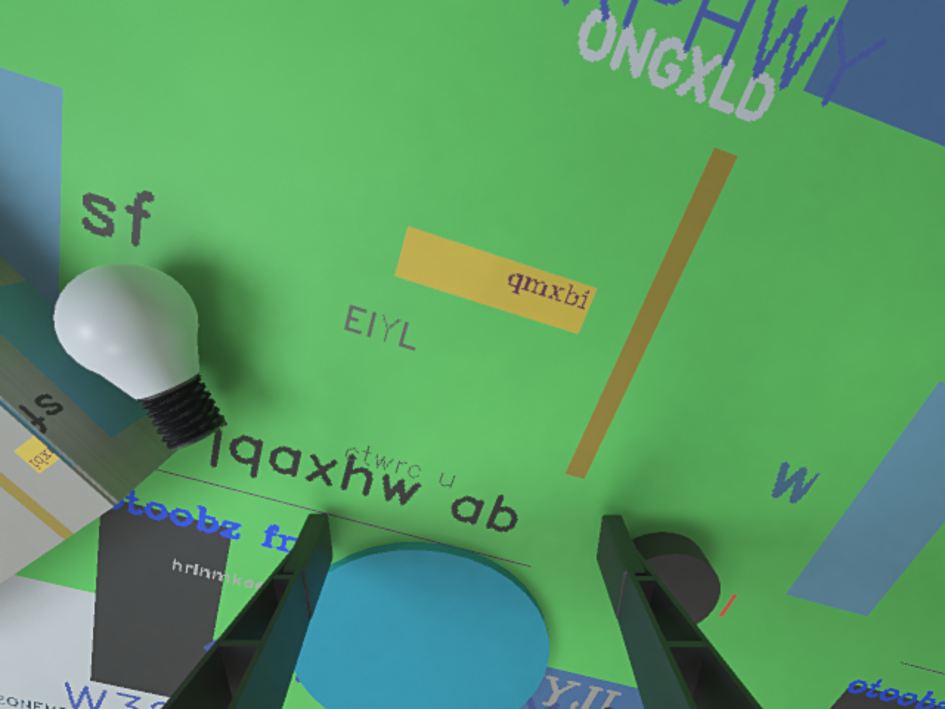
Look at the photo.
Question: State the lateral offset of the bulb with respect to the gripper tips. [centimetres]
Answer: 8.0 cm left

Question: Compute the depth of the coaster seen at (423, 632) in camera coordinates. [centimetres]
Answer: 17.9 cm

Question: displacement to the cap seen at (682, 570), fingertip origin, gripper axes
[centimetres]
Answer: 7.5 cm right / 0.7 cm down / 0.9 cm back

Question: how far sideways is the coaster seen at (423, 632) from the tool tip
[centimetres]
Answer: 1.7 cm left

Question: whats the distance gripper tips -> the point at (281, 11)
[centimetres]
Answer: 16.4 cm

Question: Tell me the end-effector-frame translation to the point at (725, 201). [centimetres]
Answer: 7.3 cm right / 11.3 cm up / 0.5 cm forward

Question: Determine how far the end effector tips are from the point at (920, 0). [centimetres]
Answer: 19.5 cm

